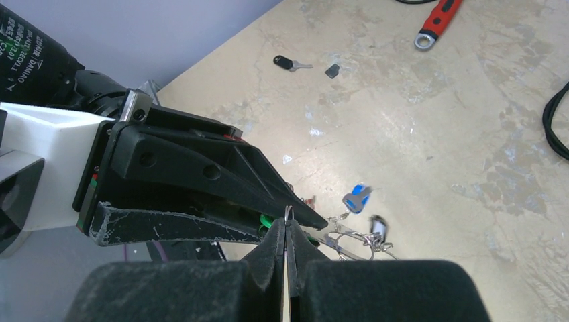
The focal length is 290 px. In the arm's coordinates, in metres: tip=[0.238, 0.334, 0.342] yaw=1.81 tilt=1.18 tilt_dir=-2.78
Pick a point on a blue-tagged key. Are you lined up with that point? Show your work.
Blue-tagged key: at (354, 199)
Going straight down, the gripper lands at: (350, 252)
Gap right in the picture ≈ 0.012 m
Gap up in the picture ≈ 0.082 m
Picture right, in the arm's axes = (cos(yaw), sin(yaw)) = (cos(1.81), sin(1.81)) = (-0.237, 0.972)
Picture up, in the arm's axes = (-sin(yaw), cos(yaw)) = (-0.972, -0.237)
Move = gap right × picture right + gap up × picture up = 0.012 × (-0.237, 0.972) + 0.082 × (-0.972, -0.237) = (-0.083, -0.008) m
Target = tip + move = (0.238, 0.334) + (-0.083, -0.008) = (0.155, 0.326) m
Length of the move = √((-0.083)² + (-0.008)²) = 0.083 m
Lined up (within 0.02 m)? 0.083 ≥ 0.02, so no
